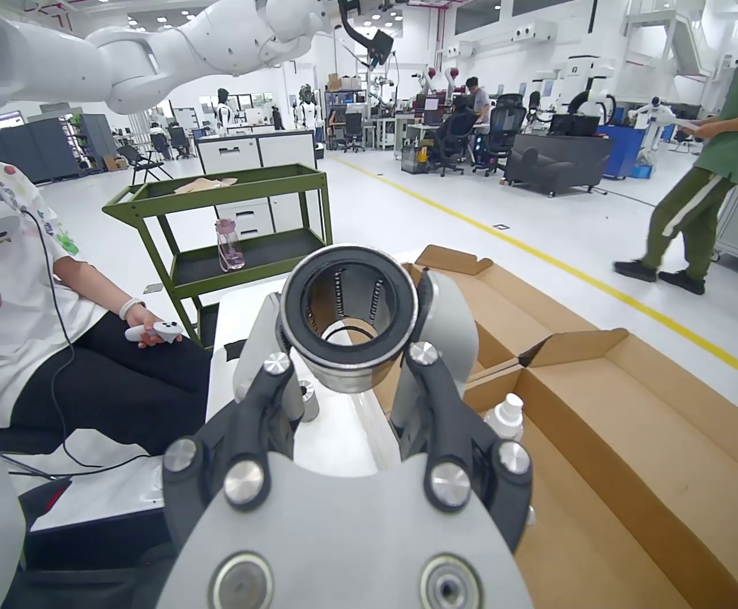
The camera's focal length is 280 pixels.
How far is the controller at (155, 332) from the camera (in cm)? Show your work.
Physical span: about 12.9 cm
Edge pixels: (125, 332), (181, 332)
Span in the image = 181 - 125 = 56 px
Distance = focal length * physical span / span in the image = 280 * 12.9 / 56 = 64.5 cm
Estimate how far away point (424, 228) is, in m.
2.511
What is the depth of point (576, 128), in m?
2.771
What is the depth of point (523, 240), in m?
2.186
